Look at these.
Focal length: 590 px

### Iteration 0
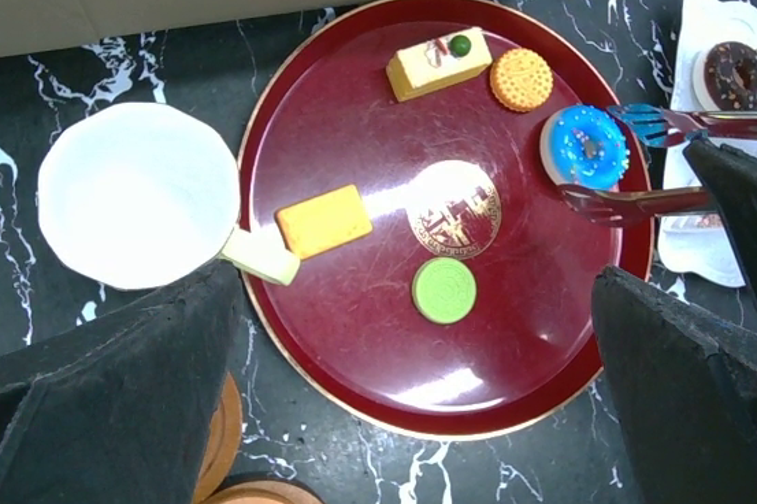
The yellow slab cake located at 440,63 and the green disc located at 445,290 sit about 6.0 in from each other.

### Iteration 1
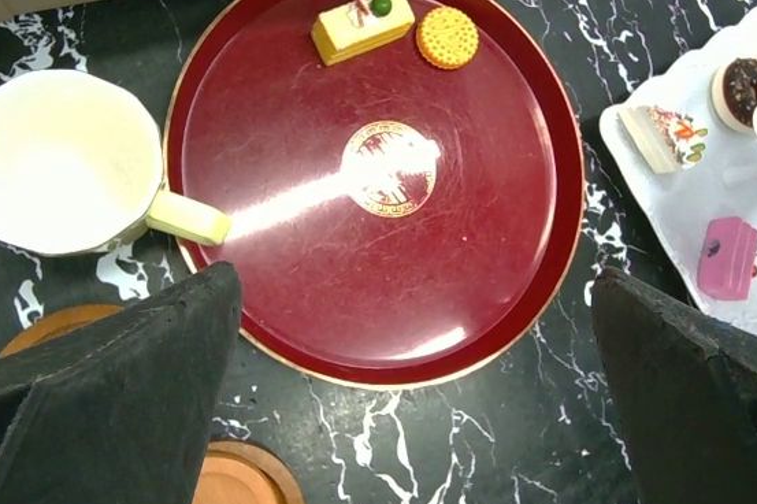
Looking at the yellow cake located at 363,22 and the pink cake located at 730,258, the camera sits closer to the yellow cake.
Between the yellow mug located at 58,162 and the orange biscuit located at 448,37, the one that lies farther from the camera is the orange biscuit.
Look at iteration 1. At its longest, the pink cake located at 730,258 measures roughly 2.9 in.
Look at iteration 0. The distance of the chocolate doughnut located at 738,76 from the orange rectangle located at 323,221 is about 14.1 in.
